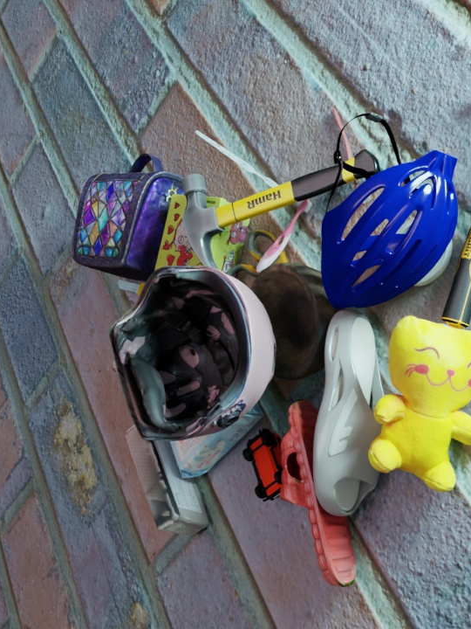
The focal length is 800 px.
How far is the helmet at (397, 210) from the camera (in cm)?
101.1
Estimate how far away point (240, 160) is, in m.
1.211
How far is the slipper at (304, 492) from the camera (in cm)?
104.3
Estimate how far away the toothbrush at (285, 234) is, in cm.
121.8
